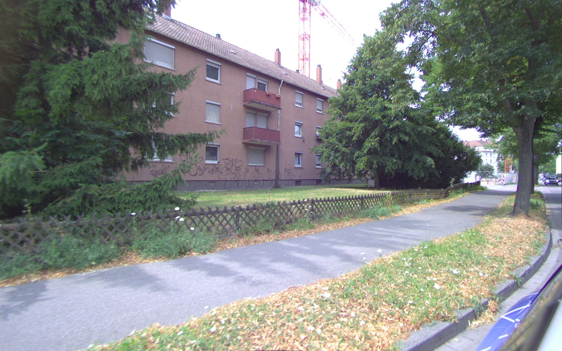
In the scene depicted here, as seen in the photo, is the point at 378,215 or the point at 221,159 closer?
the point at 378,215

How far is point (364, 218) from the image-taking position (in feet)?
28.2

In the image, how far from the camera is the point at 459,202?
14.6 metres

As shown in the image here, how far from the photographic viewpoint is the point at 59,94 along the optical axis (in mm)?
5206

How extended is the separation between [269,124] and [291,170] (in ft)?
15.2

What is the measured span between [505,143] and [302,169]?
41.5 meters

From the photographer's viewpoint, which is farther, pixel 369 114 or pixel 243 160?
pixel 243 160

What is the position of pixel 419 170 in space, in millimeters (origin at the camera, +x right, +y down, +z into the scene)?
(10090, -72, 20567)

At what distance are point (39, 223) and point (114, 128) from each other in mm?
4083

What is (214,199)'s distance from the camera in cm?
1238

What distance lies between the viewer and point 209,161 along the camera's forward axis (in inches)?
789

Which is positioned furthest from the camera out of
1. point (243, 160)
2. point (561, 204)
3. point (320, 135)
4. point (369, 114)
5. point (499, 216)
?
point (320, 135)

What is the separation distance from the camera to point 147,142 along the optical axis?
354 inches

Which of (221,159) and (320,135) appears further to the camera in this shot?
(320,135)

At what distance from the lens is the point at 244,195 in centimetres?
1515

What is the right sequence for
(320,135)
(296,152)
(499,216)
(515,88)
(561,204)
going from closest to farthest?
(515,88)
(499,216)
(561,204)
(320,135)
(296,152)

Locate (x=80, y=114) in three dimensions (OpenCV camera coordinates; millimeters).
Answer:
(-4755, -1334, 7019)

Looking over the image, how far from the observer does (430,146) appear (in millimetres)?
21479

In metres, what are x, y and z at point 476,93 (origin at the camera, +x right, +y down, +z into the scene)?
(6.05, -2.30, 8.81)

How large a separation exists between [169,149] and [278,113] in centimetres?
1672

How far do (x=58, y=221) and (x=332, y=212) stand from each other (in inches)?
249

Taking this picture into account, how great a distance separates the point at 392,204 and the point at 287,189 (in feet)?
37.7

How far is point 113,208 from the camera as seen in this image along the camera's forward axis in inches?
228
